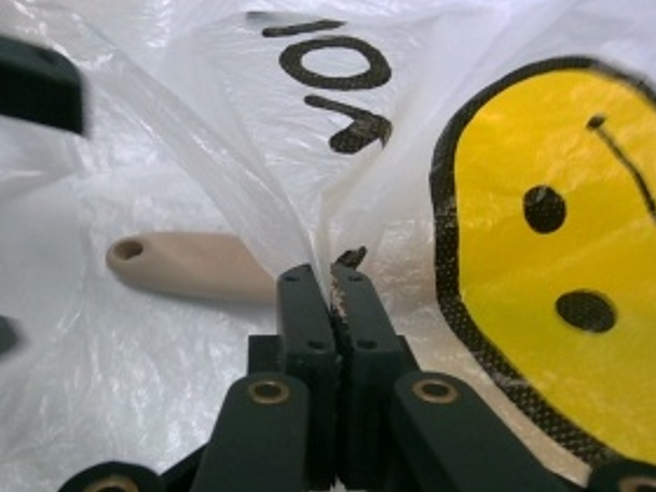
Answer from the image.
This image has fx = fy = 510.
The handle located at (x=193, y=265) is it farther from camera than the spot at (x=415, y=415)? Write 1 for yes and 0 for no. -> 1
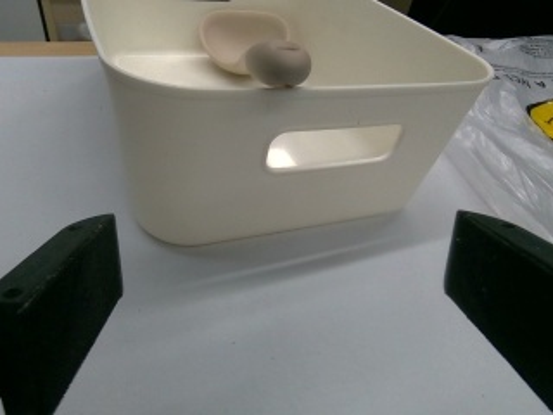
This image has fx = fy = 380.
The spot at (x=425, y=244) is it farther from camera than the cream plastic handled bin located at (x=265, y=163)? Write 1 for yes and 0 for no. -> 1
